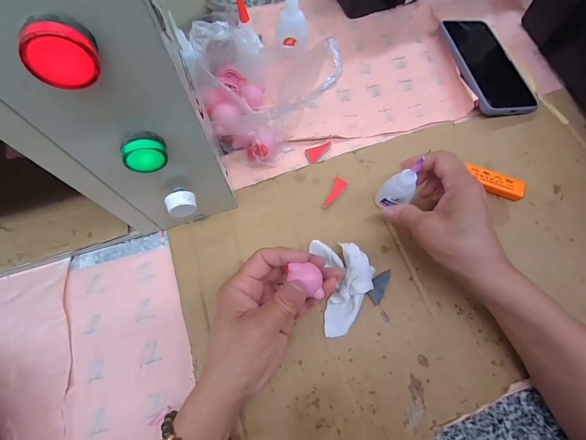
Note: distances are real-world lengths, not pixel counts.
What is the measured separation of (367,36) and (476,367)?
1.441 feet

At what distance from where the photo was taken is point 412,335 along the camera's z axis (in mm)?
289

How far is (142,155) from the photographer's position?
7.72 inches

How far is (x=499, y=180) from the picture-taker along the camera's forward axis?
1.096 feet

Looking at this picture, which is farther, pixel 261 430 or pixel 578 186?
pixel 578 186

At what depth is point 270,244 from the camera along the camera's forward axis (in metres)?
0.324

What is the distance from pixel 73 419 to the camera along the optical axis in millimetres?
270

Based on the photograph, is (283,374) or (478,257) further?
(283,374)

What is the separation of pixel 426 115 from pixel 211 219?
0.986ft

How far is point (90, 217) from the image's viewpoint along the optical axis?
1.055 ft

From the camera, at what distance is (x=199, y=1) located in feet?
1.496

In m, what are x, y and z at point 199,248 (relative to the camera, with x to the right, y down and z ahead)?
(-0.100, 0.030, 0.319)

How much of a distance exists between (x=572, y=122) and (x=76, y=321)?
2.033 ft

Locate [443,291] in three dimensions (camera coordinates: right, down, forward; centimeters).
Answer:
(15.3, 7.3, 30.2)

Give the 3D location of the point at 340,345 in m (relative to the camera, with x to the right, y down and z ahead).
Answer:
(0.046, 0.121, 0.286)

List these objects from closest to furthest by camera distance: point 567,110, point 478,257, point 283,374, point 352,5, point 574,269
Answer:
point 478,257, point 283,374, point 574,269, point 567,110, point 352,5

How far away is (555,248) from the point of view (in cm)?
32.1

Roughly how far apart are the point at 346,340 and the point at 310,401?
63 mm

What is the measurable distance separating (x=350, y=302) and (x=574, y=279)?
238 millimetres

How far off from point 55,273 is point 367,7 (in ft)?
1.759

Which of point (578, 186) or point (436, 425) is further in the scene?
point (578, 186)

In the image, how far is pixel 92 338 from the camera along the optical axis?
29.6 centimetres

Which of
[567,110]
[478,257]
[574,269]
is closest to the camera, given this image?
[478,257]
